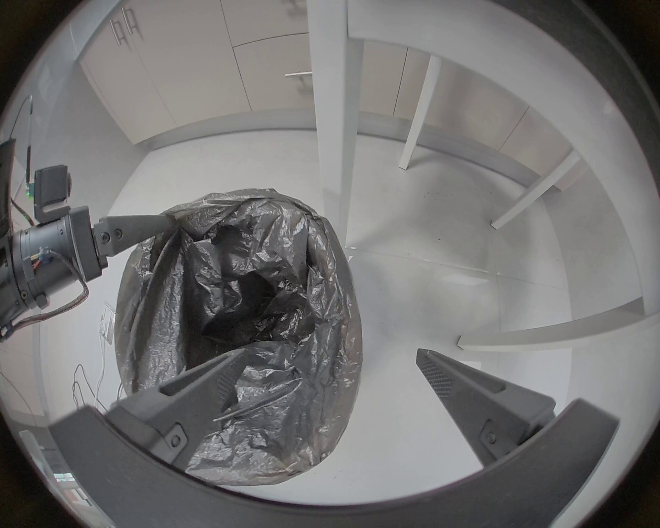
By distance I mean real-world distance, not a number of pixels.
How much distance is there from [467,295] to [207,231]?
487mm

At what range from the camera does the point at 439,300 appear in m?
0.346

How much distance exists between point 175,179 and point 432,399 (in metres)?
1.028

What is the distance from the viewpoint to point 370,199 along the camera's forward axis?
0.435m

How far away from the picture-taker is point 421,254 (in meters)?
0.381

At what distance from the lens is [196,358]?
0.448ft

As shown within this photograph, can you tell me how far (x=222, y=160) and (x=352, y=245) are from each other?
0.556 meters

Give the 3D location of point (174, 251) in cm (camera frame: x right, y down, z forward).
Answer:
(-14.9, -1.2, 13.8)

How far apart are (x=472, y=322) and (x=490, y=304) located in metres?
0.076

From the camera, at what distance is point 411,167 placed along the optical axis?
1.559 feet

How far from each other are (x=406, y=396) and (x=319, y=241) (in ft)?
1.195

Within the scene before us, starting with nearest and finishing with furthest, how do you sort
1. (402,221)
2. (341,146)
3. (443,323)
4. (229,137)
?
(341,146)
(443,323)
(402,221)
(229,137)

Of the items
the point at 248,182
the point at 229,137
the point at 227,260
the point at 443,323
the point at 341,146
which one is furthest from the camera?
the point at 229,137

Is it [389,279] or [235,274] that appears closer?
[235,274]

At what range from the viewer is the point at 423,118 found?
12.14 inches

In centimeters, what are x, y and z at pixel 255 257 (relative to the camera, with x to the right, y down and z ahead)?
(-5.5, -0.5, 12.7)

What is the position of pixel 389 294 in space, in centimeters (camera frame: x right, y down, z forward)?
(12.6, 6.2, 35.5)

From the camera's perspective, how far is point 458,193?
17.36 inches

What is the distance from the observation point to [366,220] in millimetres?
413

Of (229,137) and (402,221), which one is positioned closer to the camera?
(402,221)

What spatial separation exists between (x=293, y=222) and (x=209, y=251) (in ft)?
0.313

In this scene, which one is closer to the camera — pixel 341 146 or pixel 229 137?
pixel 341 146

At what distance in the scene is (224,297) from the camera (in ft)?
0.531
